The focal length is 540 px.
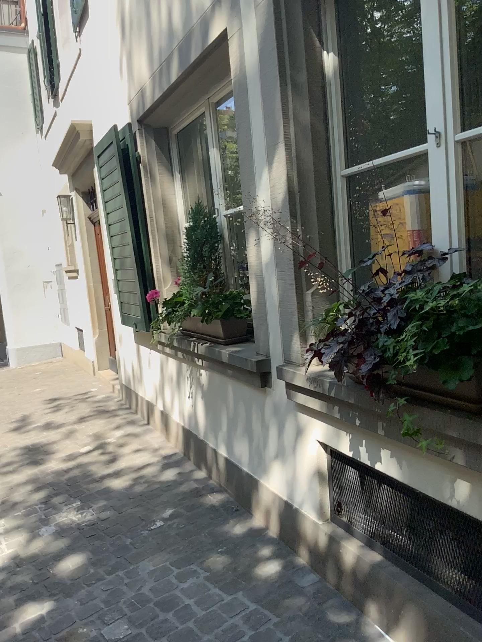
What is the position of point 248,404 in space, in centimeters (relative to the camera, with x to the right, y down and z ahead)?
(3, 44, 277)

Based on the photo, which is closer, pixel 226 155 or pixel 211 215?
pixel 226 155

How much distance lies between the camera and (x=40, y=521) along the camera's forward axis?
3088mm

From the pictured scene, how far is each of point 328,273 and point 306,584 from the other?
1.29 metres

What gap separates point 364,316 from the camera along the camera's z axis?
1.79m

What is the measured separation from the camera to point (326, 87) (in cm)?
210

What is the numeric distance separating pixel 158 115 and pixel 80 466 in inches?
98.6

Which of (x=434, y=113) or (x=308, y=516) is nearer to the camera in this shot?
(x=434, y=113)

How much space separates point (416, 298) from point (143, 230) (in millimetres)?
2872

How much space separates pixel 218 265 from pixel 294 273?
1.07 metres

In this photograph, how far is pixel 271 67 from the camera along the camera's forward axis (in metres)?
2.12

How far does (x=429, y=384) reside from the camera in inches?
60.4

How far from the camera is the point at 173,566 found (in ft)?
8.06

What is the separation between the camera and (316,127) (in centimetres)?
212

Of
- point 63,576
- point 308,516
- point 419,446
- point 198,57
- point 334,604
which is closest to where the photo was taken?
point 419,446

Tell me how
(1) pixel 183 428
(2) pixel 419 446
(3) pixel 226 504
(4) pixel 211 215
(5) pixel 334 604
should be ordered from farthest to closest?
(1) pixel 183 428 → (4) pixel 211 215 → (3) pixel 226 504 → (5) pixel 334 604 → (2) pixel 419 446

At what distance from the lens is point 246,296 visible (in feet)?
9.86

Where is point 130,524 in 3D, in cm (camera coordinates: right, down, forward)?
(-60, 111, 291)

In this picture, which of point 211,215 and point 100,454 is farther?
point 100,454

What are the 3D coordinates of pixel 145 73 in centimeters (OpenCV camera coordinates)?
(-63, -160, 348)

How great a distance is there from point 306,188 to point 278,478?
135 centimetres

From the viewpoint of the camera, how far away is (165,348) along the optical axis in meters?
3.68

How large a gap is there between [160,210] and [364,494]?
2.68m
